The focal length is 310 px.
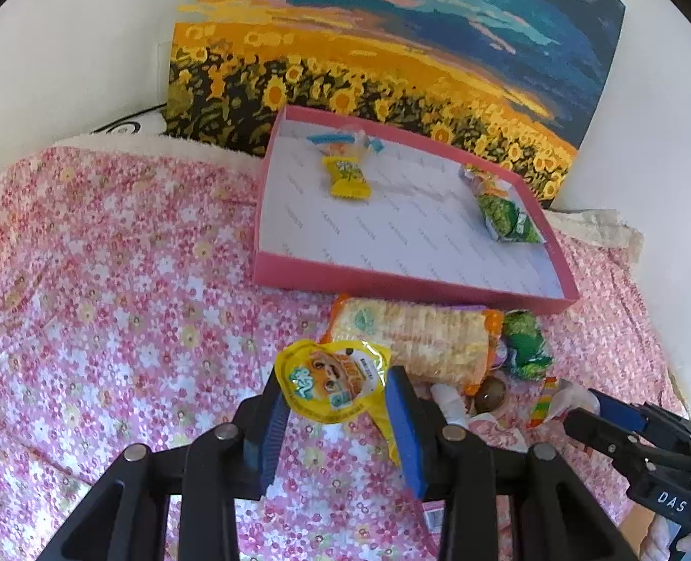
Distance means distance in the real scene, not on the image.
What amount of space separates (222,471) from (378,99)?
0.300m

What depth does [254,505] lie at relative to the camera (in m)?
0.115

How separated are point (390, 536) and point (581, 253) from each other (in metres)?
0.382

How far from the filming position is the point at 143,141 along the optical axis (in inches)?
7.57

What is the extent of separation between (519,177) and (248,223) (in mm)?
305

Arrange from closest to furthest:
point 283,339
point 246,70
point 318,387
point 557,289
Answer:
point 318,387
point 283,339
point 246,70
point 557,289

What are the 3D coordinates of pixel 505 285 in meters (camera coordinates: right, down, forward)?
(0.140, 0.003, 0.246)

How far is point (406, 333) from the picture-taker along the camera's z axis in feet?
0.527

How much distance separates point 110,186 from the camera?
173 mm

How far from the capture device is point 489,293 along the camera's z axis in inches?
7.65

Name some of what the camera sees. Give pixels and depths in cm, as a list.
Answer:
- yellow snack pouch (337, 383): 10.5 cm
- pink tray (400, 284): 17.9 cm

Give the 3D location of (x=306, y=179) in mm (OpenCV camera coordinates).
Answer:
(-30, -80, 236)

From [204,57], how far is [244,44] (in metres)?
0.037

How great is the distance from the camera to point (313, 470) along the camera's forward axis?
134mm

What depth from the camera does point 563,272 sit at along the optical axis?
0.825 ft

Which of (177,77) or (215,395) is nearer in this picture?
(215,395)

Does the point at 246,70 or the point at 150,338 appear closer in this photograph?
the point at 150,338

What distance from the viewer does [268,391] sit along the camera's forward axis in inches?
3.73
